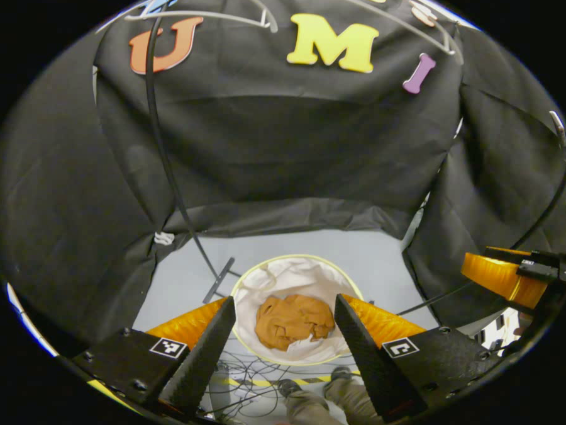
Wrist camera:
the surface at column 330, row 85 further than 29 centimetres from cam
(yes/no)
yes
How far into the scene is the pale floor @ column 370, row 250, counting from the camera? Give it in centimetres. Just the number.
117.5
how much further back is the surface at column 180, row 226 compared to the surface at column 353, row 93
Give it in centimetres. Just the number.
57.4
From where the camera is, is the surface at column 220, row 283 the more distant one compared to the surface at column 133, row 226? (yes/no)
yes
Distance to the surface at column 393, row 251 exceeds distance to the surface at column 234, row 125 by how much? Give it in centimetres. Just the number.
49.0
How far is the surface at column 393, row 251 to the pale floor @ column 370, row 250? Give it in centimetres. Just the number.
17.2
